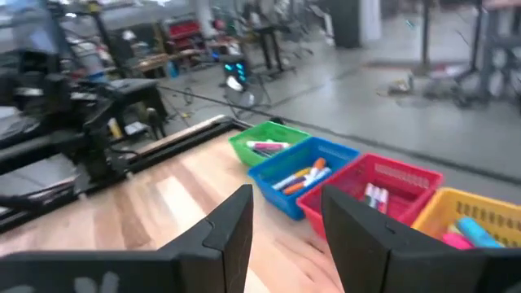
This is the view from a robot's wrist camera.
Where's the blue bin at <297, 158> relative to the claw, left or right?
right

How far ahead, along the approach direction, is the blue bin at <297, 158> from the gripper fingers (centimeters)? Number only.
34.8

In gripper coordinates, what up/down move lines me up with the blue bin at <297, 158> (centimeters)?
down by 13.0

